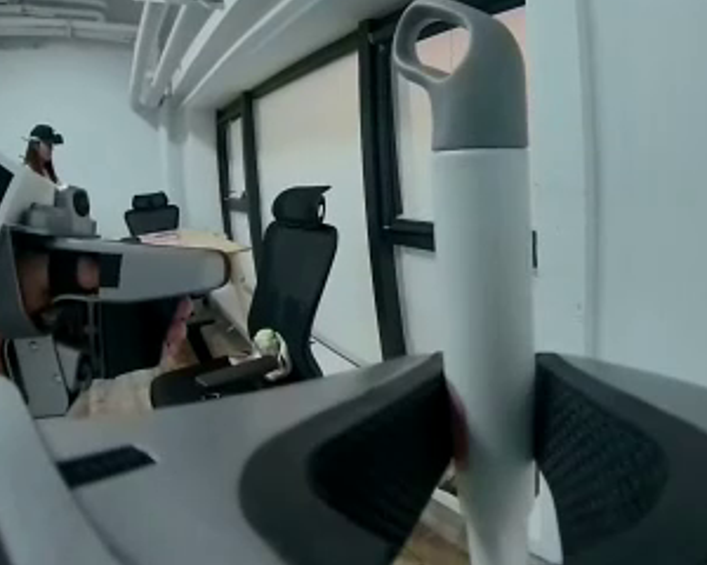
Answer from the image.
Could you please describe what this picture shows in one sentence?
A robot gripper's two jaws hold a pale upright cylinder with a grey looped top in a white-walled room, with office chairs, a table, robotic equipment and a person in a dark cap in the background.
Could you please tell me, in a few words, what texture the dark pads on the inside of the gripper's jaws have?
A ridged, grid-like texture
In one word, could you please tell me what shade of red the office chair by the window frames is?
Black
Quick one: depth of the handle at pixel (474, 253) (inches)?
~3.0 inches
